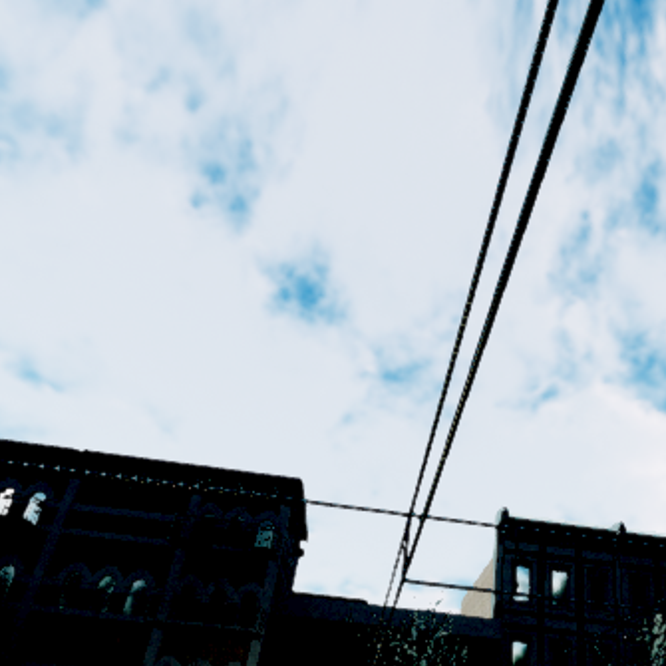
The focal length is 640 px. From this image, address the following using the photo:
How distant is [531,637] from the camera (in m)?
22.1

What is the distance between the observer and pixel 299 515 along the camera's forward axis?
24.9 metres

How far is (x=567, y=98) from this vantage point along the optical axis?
1429 millimetres

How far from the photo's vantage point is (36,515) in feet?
73.4

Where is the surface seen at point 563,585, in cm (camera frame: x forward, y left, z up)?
(2339, -936, -1035)

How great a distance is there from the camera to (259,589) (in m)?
20.4

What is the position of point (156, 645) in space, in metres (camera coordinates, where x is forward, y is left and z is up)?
(19.40, 5.27, -9.69)

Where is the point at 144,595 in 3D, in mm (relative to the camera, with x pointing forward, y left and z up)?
(20646, 5876, -8589)

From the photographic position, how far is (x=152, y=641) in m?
19.5

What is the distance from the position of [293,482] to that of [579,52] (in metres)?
22.0

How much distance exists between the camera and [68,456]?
77.0 feet

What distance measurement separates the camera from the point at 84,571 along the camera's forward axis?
21004mm

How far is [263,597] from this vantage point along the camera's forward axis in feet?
66.1
